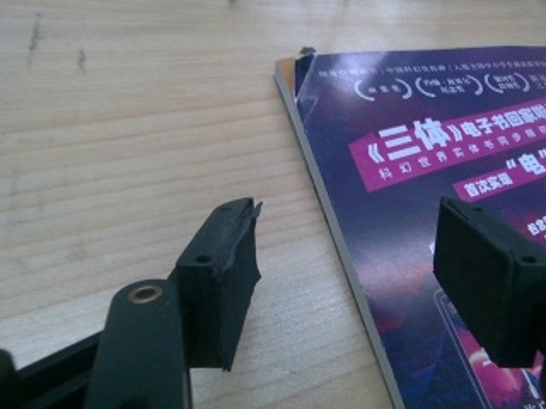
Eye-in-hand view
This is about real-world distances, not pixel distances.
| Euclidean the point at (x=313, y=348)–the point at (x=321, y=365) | 0.006 m |
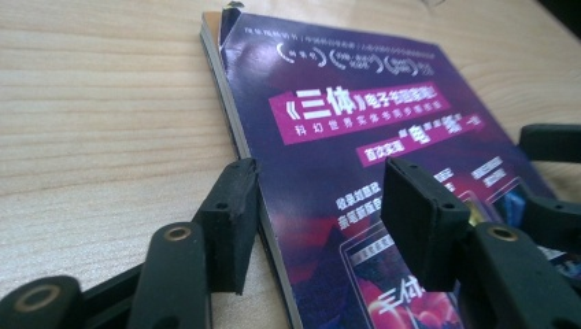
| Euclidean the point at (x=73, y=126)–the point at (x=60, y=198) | 0.028 m |
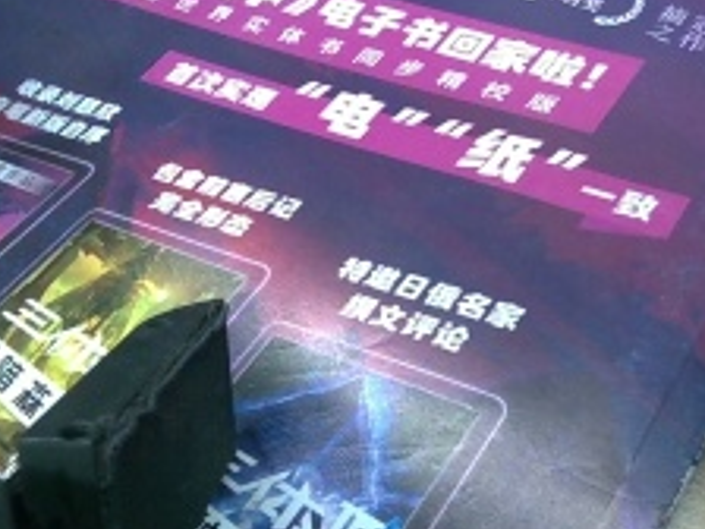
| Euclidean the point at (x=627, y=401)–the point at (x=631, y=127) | 0.061 m |
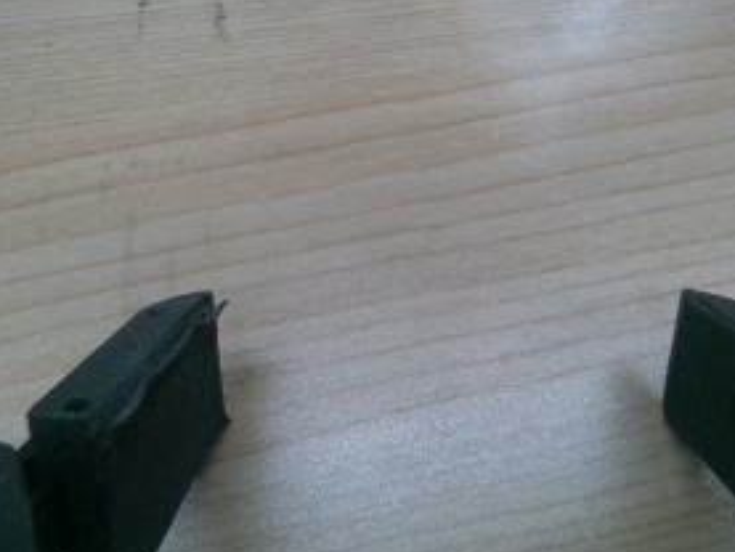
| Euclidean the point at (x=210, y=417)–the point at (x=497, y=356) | 0.053 m |
